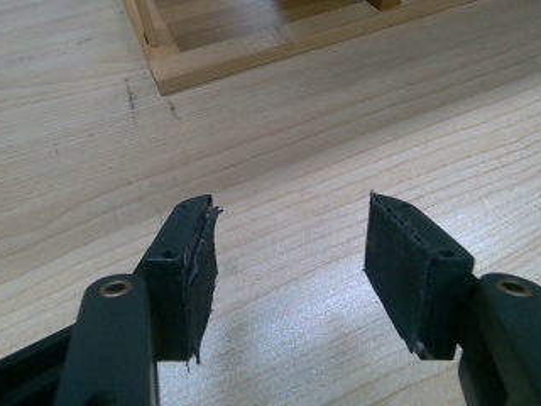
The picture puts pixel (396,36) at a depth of 9.1 inches.
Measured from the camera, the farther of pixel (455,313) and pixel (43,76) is pixel (43,76).
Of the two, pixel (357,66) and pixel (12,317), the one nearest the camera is pixel (12,317).
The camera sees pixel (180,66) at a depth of 8.0 inches.
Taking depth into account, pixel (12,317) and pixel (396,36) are 9.8 inches apart.
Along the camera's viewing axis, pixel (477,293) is 2.7 inches out.
